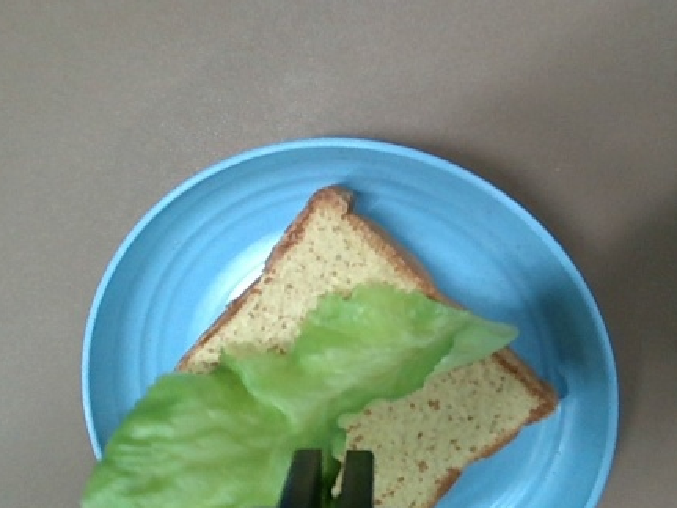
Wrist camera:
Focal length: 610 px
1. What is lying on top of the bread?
a green lettuce leaf
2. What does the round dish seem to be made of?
probably plastic
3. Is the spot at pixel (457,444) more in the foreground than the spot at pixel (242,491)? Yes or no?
No.
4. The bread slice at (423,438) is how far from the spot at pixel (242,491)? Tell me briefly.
Somewhere around 8.8 cm.
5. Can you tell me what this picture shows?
A robot gripper is over a blue plate holding a slice of bread with a green lettuce leaf on it, on a grey-brown surface.
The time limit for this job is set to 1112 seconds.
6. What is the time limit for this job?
1112 seconds
